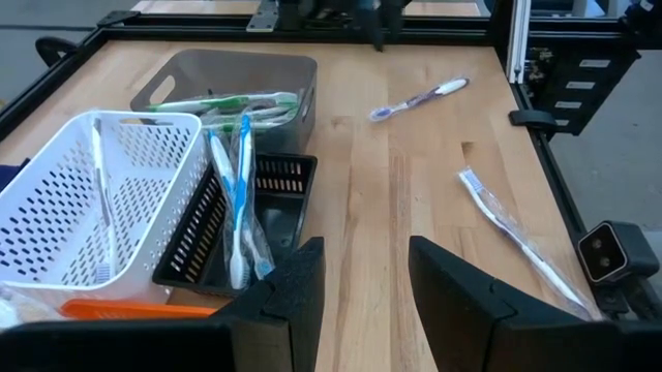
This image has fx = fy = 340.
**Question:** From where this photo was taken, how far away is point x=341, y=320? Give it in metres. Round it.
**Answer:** About 0.30 m from the camera.

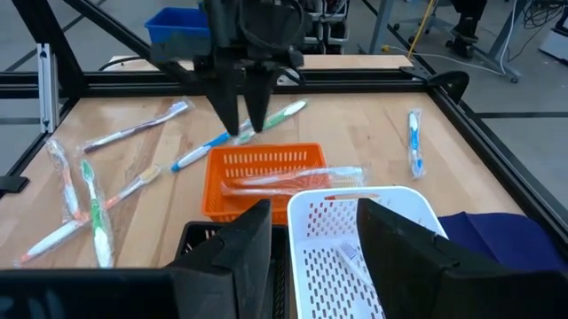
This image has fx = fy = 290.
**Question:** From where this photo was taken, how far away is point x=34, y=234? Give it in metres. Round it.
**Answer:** About 0.35 m from the camera.

